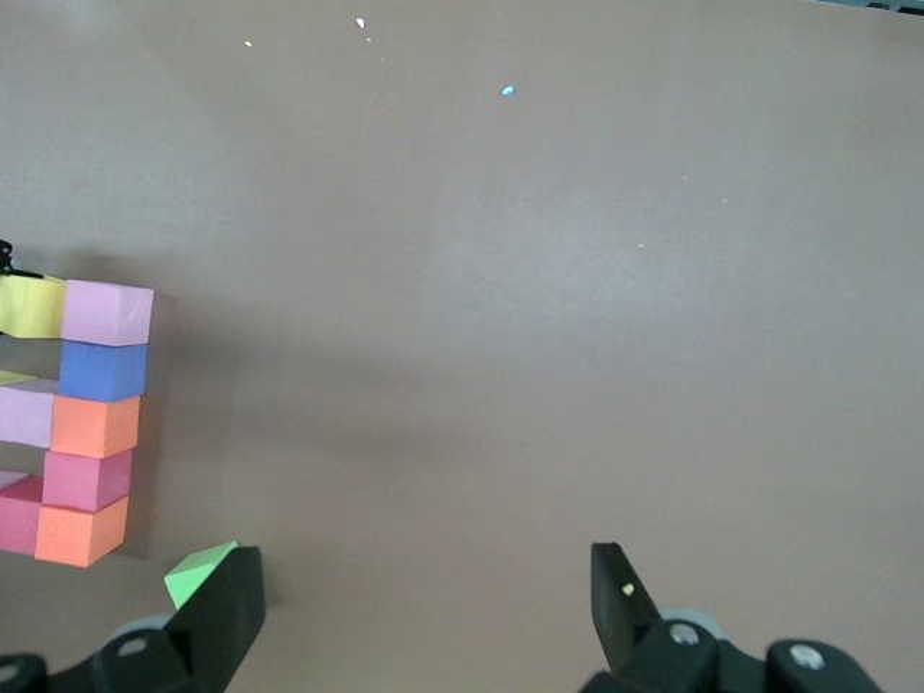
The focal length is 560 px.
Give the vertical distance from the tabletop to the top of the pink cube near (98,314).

Its top is 6 cm up.

